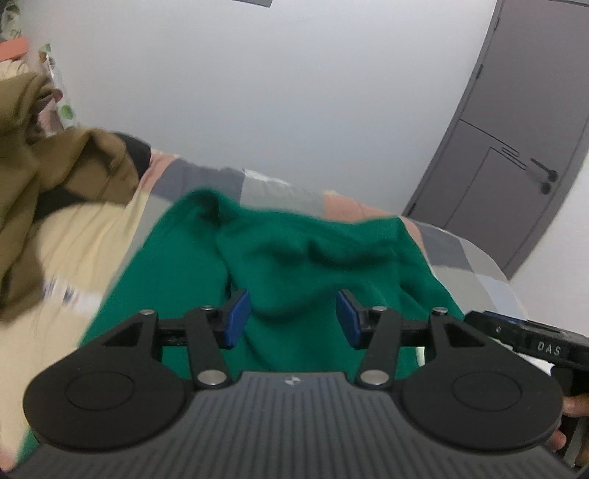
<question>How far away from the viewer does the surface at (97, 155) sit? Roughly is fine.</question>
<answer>approximately 0.3 m</answer>
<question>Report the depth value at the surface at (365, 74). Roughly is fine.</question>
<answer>approximately 1.3 m</answer>
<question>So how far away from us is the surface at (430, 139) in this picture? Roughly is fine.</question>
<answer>approximately 1.5 m</answer>
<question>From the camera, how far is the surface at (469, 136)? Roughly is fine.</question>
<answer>approximately 1.3 m</answer>
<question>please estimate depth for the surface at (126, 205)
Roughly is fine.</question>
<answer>approximately 0.4 m</answer>
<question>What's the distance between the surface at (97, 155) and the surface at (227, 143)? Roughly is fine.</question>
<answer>approximately 1.2 m</answer>
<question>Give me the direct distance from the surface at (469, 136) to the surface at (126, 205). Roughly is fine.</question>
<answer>approximately 1.7 m</answer>
